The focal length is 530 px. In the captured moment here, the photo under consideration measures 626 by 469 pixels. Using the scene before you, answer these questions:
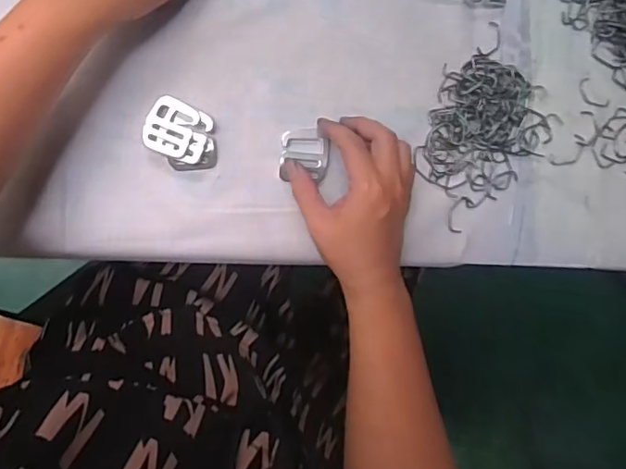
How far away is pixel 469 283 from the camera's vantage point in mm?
1296

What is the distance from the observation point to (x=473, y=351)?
4.387ft

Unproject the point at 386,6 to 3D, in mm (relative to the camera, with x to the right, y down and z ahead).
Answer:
(63, -197, 433)

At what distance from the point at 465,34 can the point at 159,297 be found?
13.78 inches

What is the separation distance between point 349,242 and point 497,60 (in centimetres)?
21.5

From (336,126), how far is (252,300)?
22.4 cm

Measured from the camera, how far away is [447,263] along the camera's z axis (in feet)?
1.494

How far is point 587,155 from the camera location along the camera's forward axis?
471 mm

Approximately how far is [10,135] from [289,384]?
1.152 ft

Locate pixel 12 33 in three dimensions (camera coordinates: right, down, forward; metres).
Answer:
(-0.189, -0.126, 0.304)

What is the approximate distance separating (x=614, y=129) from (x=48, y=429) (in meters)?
0.480

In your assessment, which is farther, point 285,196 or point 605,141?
point 605,141

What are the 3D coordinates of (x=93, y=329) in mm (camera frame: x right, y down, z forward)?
(-188, 78, 458)

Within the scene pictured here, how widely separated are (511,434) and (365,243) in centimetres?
115.9

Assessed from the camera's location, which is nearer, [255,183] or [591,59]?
[255,183]

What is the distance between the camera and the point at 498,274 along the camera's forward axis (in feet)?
4.145

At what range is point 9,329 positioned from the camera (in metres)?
0.553

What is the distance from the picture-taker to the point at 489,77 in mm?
445

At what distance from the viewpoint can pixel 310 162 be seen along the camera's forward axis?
1.384 feet

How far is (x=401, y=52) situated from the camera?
441 millimetres

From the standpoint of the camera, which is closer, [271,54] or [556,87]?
[271,54]
